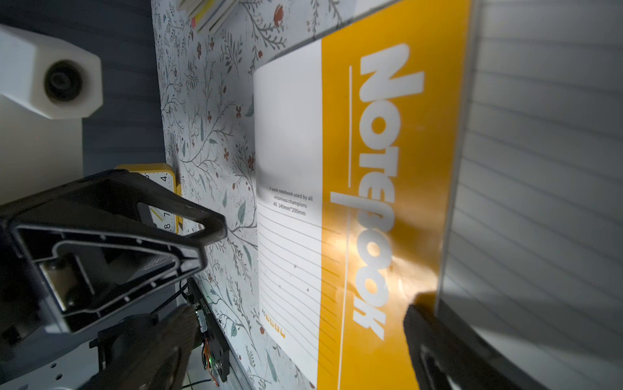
Getting the fingertips onto the notebook at (358, 99) requires moving 27 millimeters to the right, 77 millimeters up and 55 millimeters forward.
The sideways correction needed to align the end effector with the lined page at (533, 279) is 77 millimeters to the right.
In the gripper's forward direction, the gap from the tips to the yellow clock measures 324 millimeters.
Centering the tool tip on the yellow clock calls for a sideways translation of 277 millimeters to the left.
